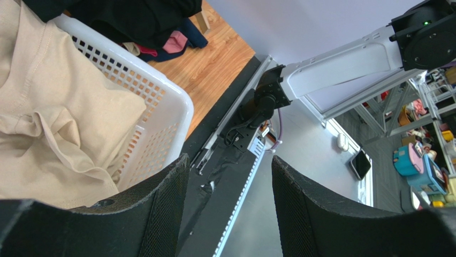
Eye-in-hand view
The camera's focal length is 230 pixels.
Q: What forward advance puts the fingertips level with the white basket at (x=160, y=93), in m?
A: ~0.194 m
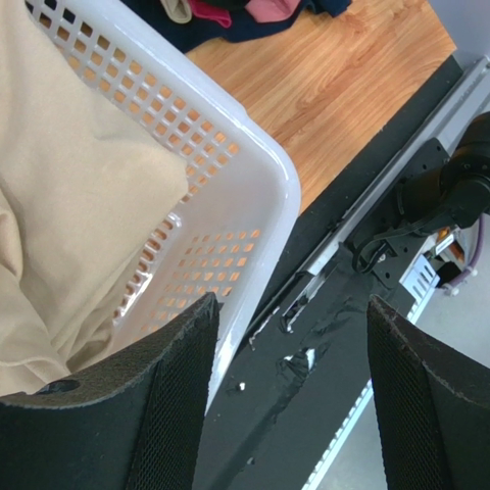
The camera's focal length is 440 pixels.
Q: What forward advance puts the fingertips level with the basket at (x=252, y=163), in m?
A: ~0.141 m
